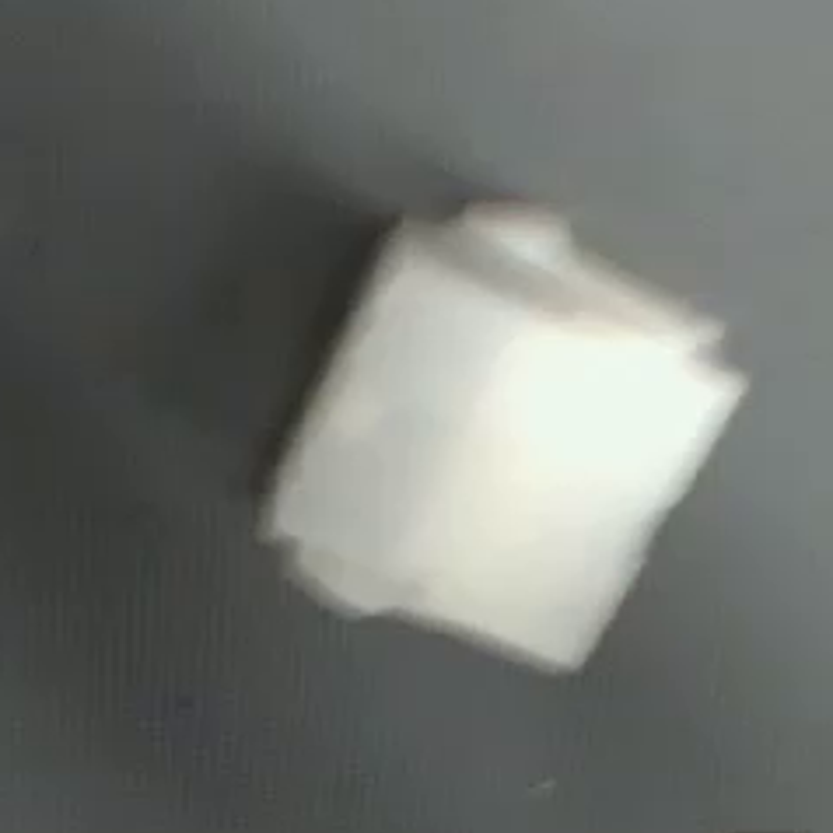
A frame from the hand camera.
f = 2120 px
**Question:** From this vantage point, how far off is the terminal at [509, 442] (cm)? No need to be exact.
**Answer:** 15 centimeters

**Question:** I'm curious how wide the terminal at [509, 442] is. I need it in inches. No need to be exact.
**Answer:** 1 inch

